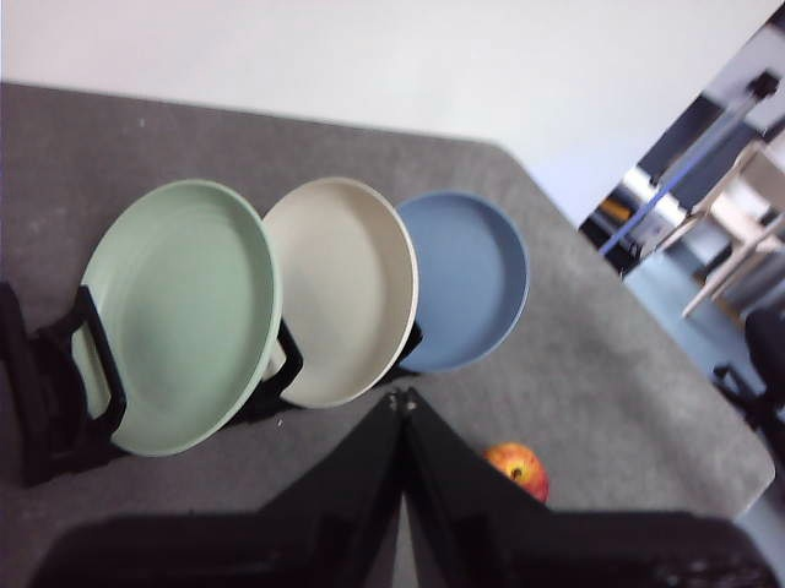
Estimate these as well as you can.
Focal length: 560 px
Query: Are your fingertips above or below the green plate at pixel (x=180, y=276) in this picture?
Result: Below.
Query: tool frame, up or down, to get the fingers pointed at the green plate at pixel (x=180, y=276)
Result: Down.
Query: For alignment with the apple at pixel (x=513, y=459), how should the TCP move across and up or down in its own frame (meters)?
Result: Right by 0.105 m and down by 0.258 m.
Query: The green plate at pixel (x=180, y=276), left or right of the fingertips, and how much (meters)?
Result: Left by 0.171 m.
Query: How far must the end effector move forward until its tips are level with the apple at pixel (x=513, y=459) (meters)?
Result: About 0.322 m.
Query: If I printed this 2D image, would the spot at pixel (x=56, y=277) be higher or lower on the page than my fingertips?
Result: Higher.
